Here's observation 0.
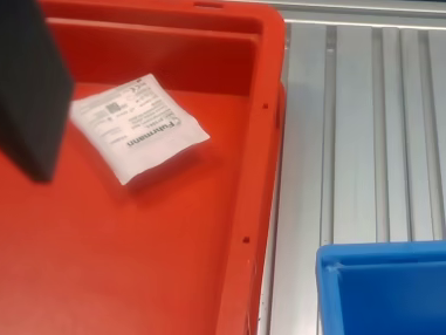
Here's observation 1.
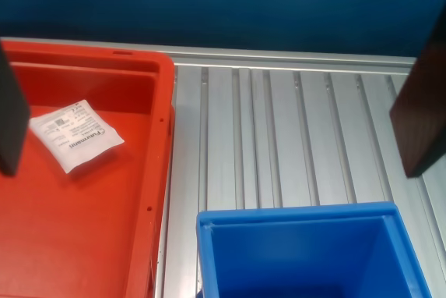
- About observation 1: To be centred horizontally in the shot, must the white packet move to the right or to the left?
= right
